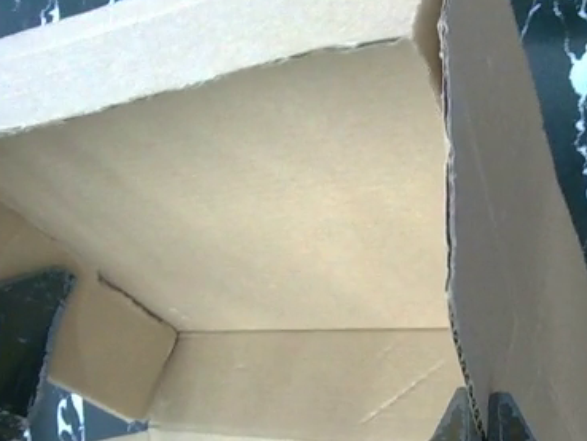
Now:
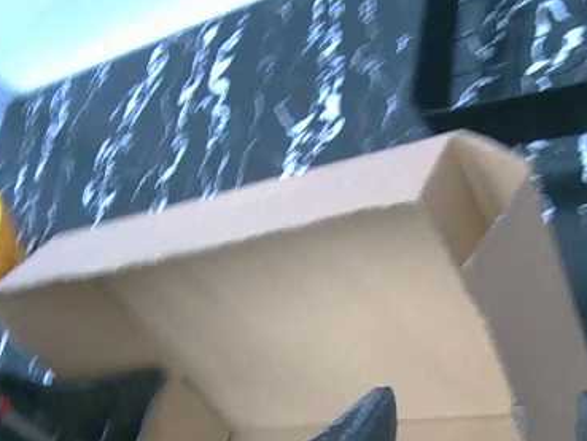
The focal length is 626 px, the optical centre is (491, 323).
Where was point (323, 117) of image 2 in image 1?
out of view
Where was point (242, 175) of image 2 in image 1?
out of view
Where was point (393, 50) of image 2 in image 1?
out of view
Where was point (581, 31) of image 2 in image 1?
out of view
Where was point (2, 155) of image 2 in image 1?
out of view
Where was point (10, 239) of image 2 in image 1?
out of view
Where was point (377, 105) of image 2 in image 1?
out of view
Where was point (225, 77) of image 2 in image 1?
out of view
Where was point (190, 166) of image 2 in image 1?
out of view
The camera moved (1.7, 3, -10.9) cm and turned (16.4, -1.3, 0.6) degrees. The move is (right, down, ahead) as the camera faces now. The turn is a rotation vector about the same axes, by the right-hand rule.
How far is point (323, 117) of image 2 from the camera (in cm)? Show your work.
Same point in image 1: out of view, so can't triangulate
Estimated depth ≈ 54.5 cm
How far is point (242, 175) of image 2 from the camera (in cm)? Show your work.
Same point in image 1: out of view, so can't triangulate
Estimated depth ≈ 56.0 cm
